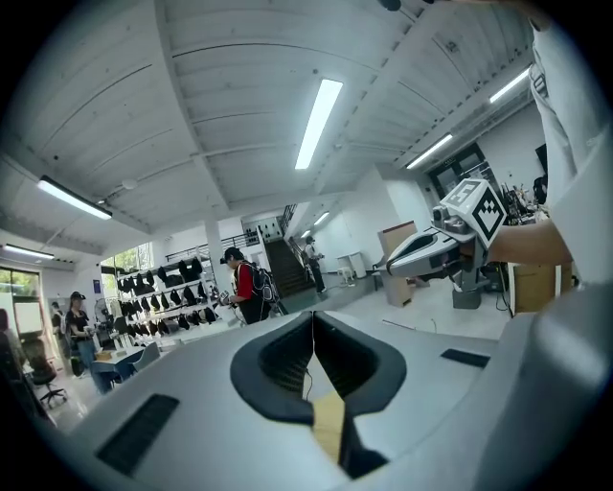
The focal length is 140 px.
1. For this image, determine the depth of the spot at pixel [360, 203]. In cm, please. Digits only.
375.3
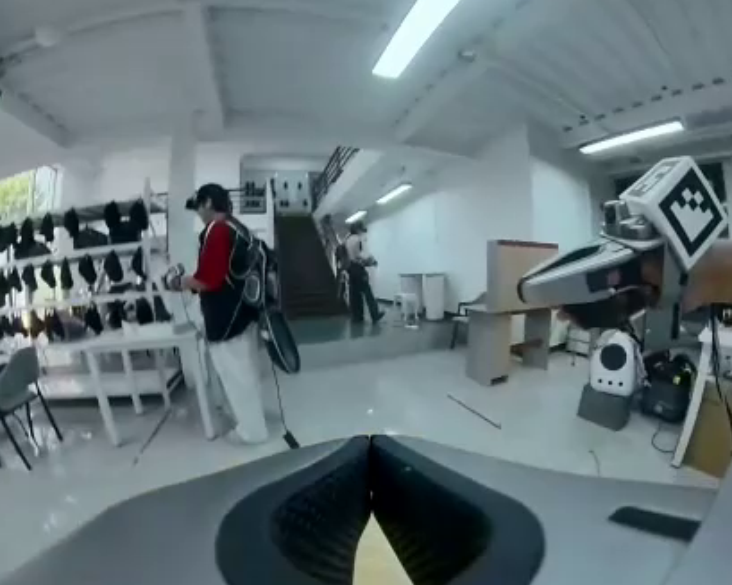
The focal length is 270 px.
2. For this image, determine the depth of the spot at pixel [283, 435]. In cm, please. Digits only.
168.6
